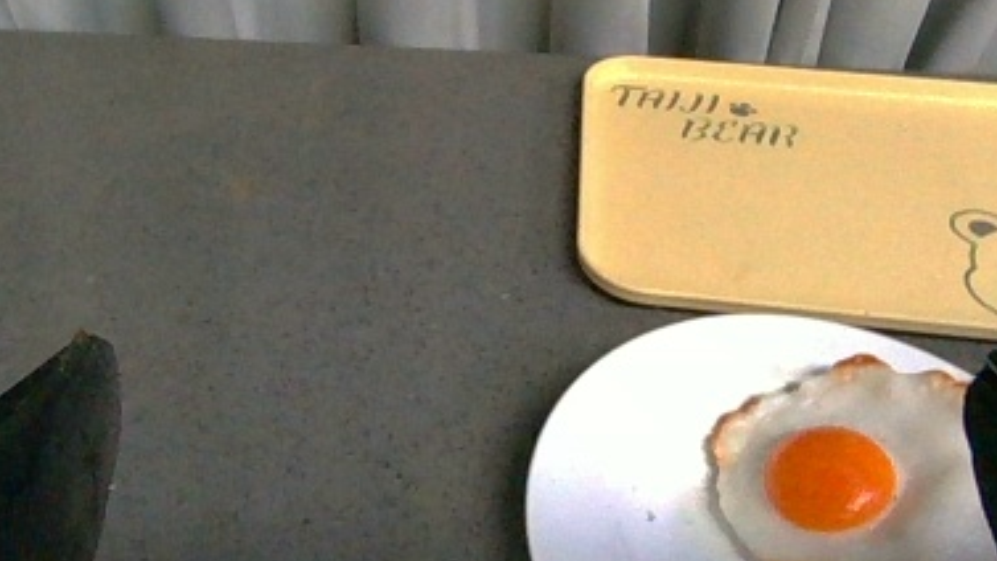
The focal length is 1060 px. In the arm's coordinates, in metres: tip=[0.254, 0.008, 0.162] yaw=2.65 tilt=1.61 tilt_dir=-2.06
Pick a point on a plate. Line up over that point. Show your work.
Plate: pixel (657, 538)
Going straight down, the gripper lands: below the picture
Offset right in the picture ≈ 0.075 m
Offset up in the picture ≈ 0.186 m
Picture right, in the arm's axes = (cos(yaw), sin(yaw)) = (cos(2.65), sin(2.65)) = (-0.882, 0.472)
Picture up, in the arm's axes = (-sin(yaw), cos(yaw)) = (-0.472, -0.882)
Move = offset right · picture right + offset up · picture up = 0.075 · (-0.882, 0.472) + 0.186 · (-0.472, -0.882) = (-0.154, -0.129) m
Target = tip + move = (0.254, 0.008) + (-0.154, -0.129) = (0.100, -0.121) m
Length of the move = √((-0.154)² + (-0.129)²) = 0.201 m
Lined up already (within 0.02 m)? 0.201 ≥ 0.02, so no
